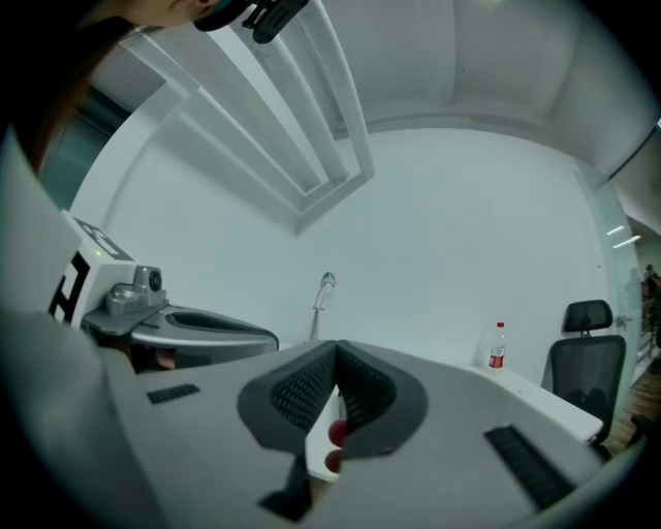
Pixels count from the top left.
What distance separates the spot at <268, 205> from the spot at <292, 341>, in mm?
Answer: Around 822 millimeters.
How far into the scene is the spot at <461, 209>, counting from the camera, in mm?
Answer: The spot at <461, 209> sits about 691 millimeters away.
I'm checking: the spot at <268, 205> further than 500 millimeters from the camera? Write 1 for yes and 0 for no.
Answer: 1
What distance separates the spot at <377, 242> from the camera, in mm?
Answer: It's 833 millimeters away.
How far is the spot at <328, 336> to the spot at <377, 242>, in mm?
Answer: 581 millimeters
